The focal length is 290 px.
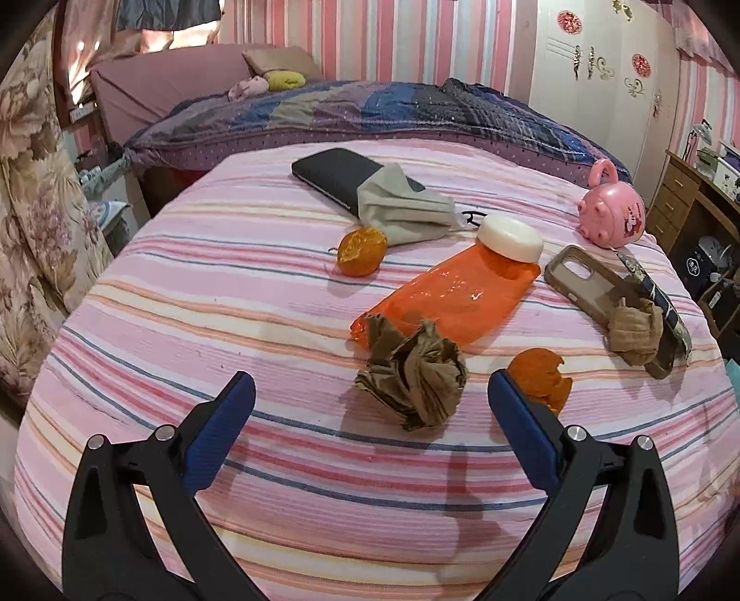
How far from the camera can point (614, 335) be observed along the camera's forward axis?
14.6cm

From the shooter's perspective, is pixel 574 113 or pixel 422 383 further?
pixel 574 113

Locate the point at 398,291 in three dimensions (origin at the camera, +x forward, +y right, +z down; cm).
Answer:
(18.6, 1.9, -0.2)

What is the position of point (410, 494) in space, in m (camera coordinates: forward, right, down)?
(0.102, 0.018, 0.087)

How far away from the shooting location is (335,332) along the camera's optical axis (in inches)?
6.53

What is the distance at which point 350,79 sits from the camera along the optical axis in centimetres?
213.7

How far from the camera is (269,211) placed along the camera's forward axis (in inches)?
10.19

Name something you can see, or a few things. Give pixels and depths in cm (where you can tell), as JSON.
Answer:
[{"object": "smaller brown paper wad", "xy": [634, 331]}, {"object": "pink striped bed", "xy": [231, 324], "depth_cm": 16.5}, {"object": "grey cloth pouch", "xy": [403, 208], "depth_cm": 22.5}, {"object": "tan phone case", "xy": [597, 287], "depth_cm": 19.7}, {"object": "black flat case", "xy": [342, 174], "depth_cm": 28.8}, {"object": "flat orange plastic bag", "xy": [444, 301], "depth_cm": 17.9}]

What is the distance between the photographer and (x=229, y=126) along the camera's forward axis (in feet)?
2.585

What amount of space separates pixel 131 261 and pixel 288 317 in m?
0.191

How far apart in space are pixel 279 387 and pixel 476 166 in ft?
1.141

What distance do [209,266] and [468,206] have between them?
250 mm

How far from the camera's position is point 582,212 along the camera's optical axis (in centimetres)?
25.0

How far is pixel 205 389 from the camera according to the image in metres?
0.131

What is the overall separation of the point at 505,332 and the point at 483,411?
0.058 meters

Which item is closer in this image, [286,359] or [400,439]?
[400,439]

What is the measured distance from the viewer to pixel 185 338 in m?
0.154

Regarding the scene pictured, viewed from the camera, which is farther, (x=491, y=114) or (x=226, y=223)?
(x=491, y=114)
